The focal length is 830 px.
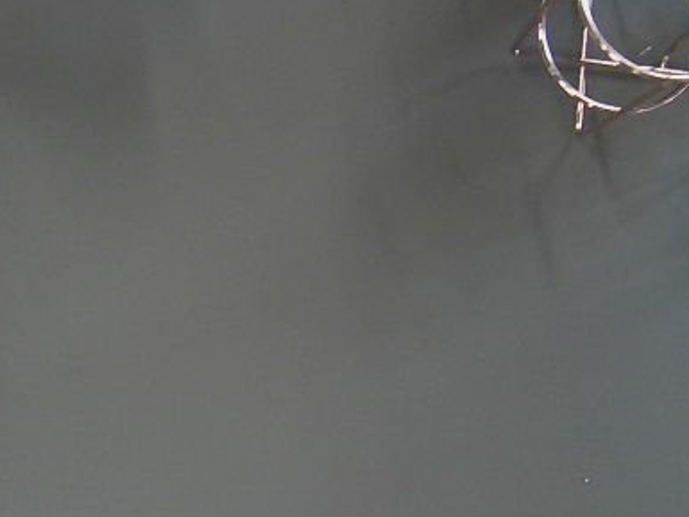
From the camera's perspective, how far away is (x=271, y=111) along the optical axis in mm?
476

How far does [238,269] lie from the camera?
1.533ft

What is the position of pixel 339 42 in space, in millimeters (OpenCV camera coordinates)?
(-3, -124, 482)

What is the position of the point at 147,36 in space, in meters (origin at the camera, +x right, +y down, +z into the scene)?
(-0.112, -0.127, 0.474)

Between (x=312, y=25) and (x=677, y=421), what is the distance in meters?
0.306

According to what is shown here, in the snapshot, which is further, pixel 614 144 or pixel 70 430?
pixel 614 144

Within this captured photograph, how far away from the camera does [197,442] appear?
458 mm

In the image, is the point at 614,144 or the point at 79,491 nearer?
the point at 79,491

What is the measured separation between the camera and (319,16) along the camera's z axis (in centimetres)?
48.2

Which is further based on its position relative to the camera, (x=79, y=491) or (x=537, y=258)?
(x=537, y=258)

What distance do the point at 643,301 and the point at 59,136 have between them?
0.344 m

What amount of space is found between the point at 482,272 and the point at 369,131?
10.3cm

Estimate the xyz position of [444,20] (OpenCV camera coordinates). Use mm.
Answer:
(57, -137, 487)

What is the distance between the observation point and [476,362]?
1.552 feet

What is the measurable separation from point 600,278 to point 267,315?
0.190m

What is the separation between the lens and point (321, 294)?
46.9cm

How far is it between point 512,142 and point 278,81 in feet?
0.454

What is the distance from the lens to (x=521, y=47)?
0.489 meters

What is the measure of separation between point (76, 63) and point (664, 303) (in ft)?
1.186

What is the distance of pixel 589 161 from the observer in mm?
487

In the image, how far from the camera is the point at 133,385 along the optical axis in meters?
0.458
